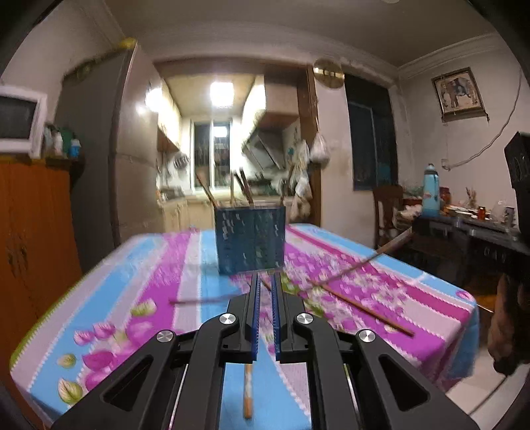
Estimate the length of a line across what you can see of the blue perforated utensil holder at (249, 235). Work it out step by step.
True span ≈ 14.2 cm
Opposite edges: (216, 241), (284, 238)
Span in pixels = sqrt((284 - 216)^2 + (241 - 238)^2) = 68 px
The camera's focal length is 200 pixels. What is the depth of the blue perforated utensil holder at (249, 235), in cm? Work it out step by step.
Distance from the camera = focal length * true span / span in pixels = 200 * 14.2 / 68 = 41.8 cm
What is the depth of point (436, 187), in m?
0.955
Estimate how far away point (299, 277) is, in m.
0.396
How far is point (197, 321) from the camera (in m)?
0.254
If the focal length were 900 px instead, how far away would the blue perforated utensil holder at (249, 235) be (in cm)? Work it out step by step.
Distance from the camera = focal length * true span / span in pixels = 900 * 14.2 / 68 = 187.9 cm
